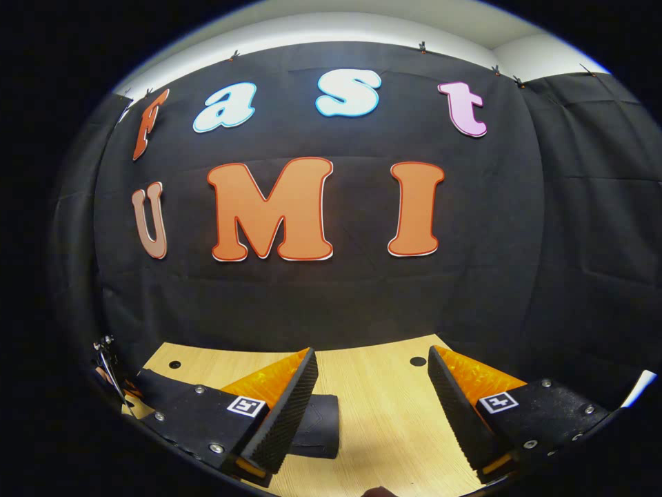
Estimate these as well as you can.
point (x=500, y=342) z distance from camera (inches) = 25.8
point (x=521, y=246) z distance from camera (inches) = 24.2
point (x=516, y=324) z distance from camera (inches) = 24.4
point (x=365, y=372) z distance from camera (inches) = 21.8
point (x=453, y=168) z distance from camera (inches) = 21.5
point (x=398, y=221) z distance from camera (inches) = 22.6
